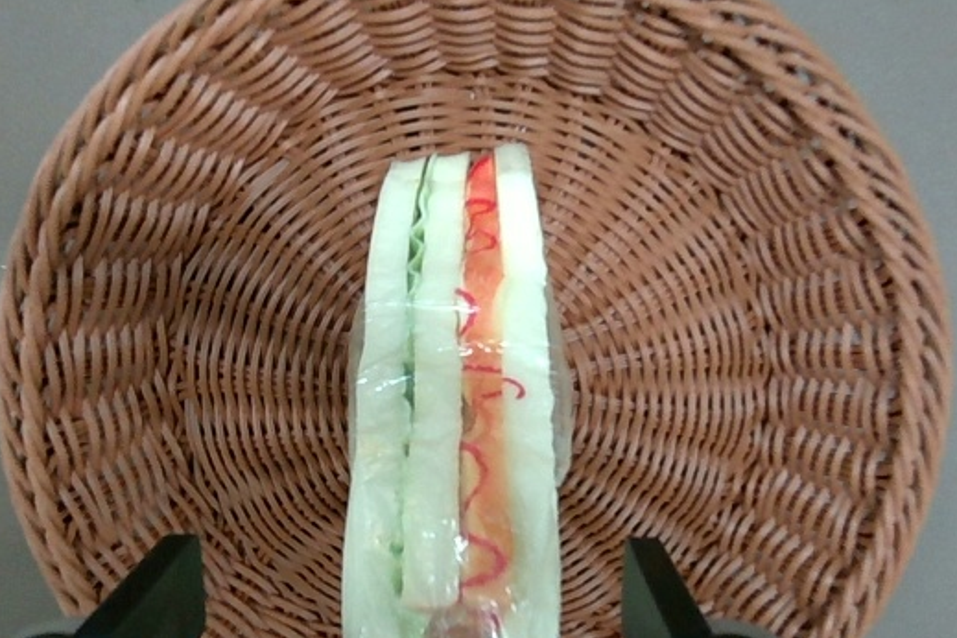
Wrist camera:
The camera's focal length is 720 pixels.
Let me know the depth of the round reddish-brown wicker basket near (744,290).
25 centimeters
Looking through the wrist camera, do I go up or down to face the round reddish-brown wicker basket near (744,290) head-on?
Up
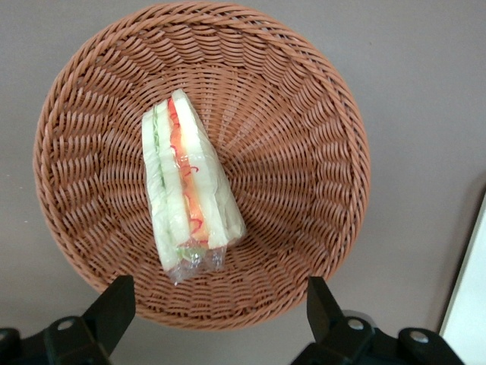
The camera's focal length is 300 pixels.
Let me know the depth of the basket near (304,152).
29 centimeters
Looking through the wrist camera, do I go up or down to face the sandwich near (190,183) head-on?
Up
